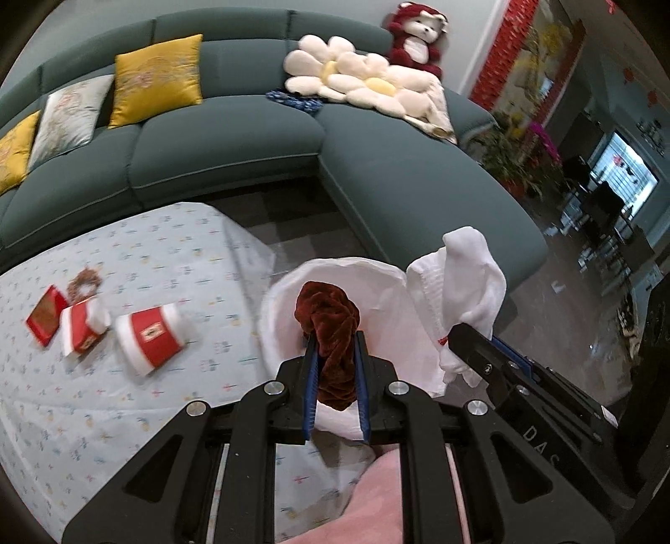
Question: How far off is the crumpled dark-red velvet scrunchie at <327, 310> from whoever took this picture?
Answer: 116 mm

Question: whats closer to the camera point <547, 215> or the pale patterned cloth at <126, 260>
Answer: the pale patterned cloth at <126, 260>

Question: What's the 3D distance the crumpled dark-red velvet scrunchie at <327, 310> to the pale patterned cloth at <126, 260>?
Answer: 403 mm

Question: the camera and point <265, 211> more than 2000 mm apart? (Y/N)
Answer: N

